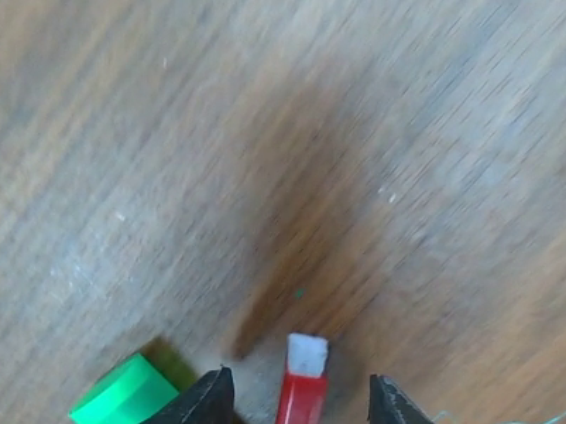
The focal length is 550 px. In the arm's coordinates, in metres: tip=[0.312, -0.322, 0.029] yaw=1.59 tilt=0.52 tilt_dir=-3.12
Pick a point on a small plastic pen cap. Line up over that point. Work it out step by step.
Small plastic pen cap: pixel (301, 404)
Where the gripper would land: (300, 371)
Gap right in the image: about 0.000 m
Gap up in the image: about -0.009 m
Image right, in the arm's axes = (cos(yaw), sin(yaw)) = (cos(1.59), sin(1.59)) = (-0.019, 1.000)
Image up, in the arm's axes = (-sin(yaw), cos(yaw)) = (-1.000, -0.019)
Move = gap right * image right + gap up * image up = 0.000 * (-0.019, 1.000) + (-0.009) * (-1.000, -0.019) = (0.009, 0.000) m
Goal = tip + move = (0.312, -0.322) + (0.009, 0.000) = (0.321, -0.322) m
Distance to move = sqrt(0.009^2 + 0.000^2) = 0.009 m
Already lined up (within 0.02 m)? 0.009 < 0.02, so yes
